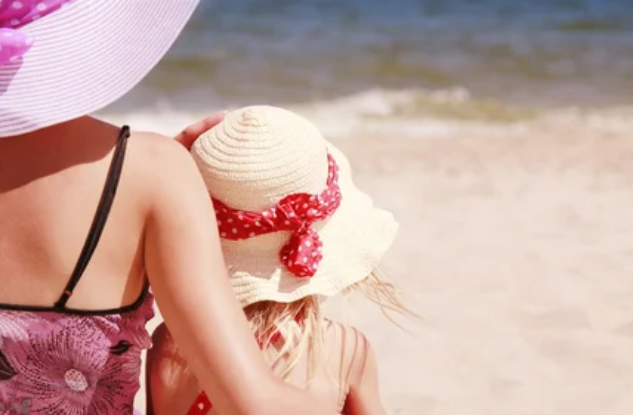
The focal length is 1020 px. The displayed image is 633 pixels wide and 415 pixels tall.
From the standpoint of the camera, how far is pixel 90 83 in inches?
49.4

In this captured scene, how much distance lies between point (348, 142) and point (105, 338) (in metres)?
6.29

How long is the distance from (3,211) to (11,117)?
0.40 feet

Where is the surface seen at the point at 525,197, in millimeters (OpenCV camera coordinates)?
(1161, -57, 5715)

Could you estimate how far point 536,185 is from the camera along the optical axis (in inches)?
236

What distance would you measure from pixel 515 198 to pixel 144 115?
4.73m

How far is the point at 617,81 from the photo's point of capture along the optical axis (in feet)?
38.0

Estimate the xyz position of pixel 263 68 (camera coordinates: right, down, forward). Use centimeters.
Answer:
(-65, -171, 1267)

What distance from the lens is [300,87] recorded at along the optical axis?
37.7 feet

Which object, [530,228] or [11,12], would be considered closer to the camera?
[11,12]

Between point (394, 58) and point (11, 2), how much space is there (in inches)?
502

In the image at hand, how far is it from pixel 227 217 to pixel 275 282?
0.47 ft

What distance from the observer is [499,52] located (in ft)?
46.4

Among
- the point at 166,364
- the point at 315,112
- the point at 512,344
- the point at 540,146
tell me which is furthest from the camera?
the point at 315,112

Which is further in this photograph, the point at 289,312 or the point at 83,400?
the point at 289,312

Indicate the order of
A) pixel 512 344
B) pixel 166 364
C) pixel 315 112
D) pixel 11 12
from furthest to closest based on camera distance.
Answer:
pixel 315 112 > pixel 512 344 > pixel 166 364 > pixel 11 12

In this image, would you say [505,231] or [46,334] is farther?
[505,231]

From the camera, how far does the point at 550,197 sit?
572 centimetres

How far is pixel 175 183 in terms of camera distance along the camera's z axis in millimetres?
1260

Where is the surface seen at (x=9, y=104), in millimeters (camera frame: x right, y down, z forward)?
(-364, -123, 1212)

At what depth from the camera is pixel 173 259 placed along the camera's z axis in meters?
1.25

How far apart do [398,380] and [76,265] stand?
2.24 m

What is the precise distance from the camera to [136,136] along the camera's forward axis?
128cm
